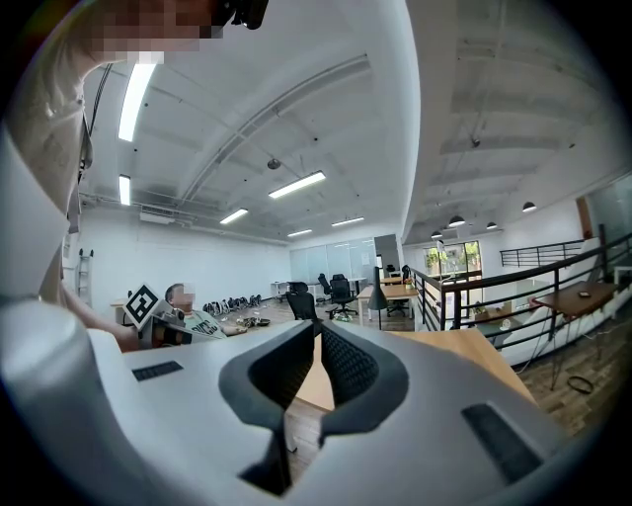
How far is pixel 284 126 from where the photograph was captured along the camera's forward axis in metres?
2.036

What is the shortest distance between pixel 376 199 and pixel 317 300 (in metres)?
4.353

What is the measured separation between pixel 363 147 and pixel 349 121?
0.783 meters

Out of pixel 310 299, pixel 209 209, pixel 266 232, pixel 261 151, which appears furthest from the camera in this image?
pixel 266 232

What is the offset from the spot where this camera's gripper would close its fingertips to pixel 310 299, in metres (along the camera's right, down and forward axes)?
(-0.074, 0.579, 1.698)

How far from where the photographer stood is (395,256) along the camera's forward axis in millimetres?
5432

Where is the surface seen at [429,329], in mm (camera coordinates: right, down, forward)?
(1677, 1199, 1755)

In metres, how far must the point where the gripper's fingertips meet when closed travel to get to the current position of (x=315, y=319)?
1.968

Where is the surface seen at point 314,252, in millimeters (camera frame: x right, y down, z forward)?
(-110, 128, 6449)

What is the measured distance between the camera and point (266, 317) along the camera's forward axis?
154.74 inches

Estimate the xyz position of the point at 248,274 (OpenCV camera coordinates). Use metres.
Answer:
(-2.747, 0.989, 5.591)

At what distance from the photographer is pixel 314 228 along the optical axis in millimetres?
6492

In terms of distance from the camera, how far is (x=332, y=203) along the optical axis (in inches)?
208.63

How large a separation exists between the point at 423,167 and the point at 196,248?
5.813 meters

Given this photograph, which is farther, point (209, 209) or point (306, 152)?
point (209, 209)

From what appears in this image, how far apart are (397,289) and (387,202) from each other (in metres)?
3.851

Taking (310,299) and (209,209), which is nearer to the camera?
(310,299)

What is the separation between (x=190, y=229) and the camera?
13.023ft

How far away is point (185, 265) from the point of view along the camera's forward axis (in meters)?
3.678

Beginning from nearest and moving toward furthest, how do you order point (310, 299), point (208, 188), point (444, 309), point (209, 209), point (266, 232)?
point (444, 309) < point (310, 299) < point (208, 188) < point (209, 209) < point (266, 232)

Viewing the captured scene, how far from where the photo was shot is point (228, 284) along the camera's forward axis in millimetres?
4819

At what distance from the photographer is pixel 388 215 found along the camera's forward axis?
5.439 meters

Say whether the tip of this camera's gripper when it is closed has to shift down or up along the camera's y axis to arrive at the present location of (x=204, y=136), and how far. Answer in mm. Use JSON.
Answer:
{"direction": "up", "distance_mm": 1877}

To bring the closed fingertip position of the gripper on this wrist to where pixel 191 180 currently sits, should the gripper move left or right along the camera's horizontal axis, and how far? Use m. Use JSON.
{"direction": "left", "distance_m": 2.839}

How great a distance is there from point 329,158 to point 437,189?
3384 millimetres

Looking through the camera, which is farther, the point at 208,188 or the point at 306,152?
the point at 208,188

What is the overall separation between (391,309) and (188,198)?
6.094 m
